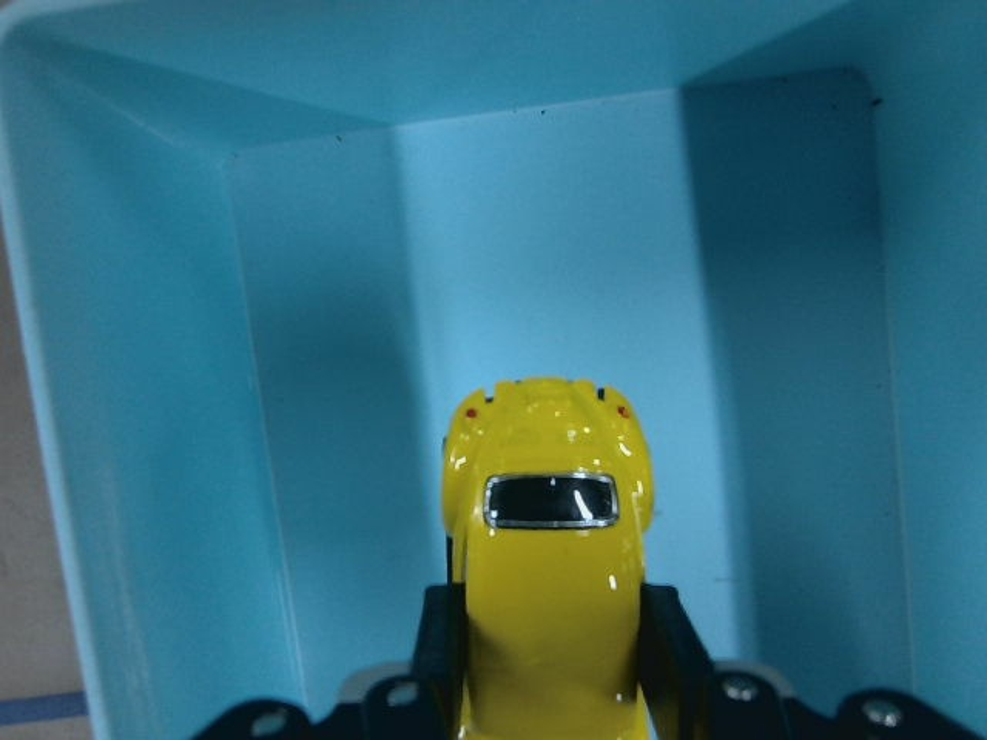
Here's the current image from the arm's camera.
Query: lateral/vertical alignment correction for the yellow beetle car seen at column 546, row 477
I need it in mm. Roughly is fine. Number only. Use signs: + is right and down.
Result: -2, -38
